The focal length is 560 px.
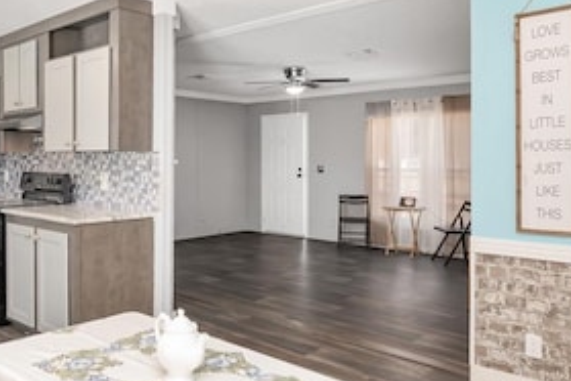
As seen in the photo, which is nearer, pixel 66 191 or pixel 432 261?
pixel 66 191

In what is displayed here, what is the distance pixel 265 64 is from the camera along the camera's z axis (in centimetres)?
652

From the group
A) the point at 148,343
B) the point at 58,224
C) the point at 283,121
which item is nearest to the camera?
the point at 148,343

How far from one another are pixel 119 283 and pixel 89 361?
231 cm

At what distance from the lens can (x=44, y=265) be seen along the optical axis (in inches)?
154

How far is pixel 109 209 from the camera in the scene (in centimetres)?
447

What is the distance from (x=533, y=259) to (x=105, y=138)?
112 inches

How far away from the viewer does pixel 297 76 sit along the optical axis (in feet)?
21.4

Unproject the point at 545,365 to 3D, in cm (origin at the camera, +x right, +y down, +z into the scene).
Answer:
(139, 94, 321)

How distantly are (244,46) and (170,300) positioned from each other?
8.50 ft

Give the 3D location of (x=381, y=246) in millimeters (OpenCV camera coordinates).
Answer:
(1386, 815, 8498)

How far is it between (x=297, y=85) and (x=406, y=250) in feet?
10.0

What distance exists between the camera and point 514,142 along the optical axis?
3245 mm

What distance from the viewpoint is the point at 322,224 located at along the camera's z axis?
9208 millimetres

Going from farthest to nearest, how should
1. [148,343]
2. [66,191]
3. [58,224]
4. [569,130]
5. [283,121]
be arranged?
[283,121]
[66,191]
[58,224]
[569,130]
[148,343]

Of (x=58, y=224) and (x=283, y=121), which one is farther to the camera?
(x=283, y=121)

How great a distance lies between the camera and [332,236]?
9083 millimetres

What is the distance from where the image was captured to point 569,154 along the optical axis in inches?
121

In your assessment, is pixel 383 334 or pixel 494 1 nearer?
pixel 494 1

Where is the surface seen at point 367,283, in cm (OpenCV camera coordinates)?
(85, 99, 616)

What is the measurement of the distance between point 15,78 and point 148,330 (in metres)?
3.56

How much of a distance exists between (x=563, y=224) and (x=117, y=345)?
241 cm

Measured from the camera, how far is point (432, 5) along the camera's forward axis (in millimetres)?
4096
